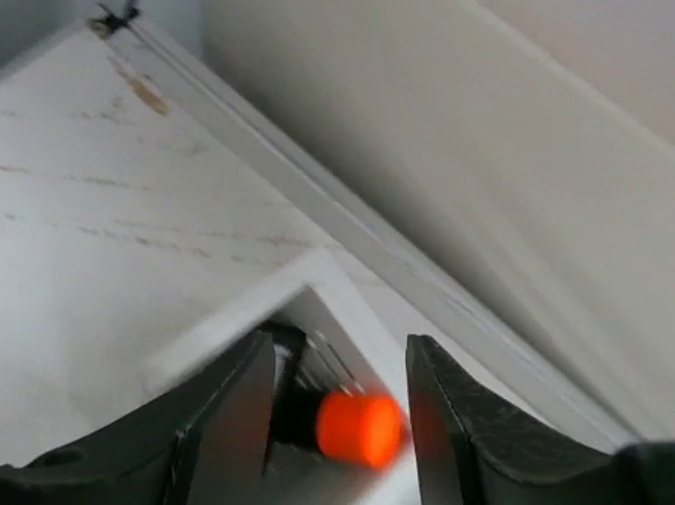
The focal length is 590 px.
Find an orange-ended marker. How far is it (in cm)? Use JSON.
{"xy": [359, 427], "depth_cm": 22.9}
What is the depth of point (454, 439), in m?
0.08
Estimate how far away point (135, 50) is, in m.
0.38
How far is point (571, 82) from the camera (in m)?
0.28
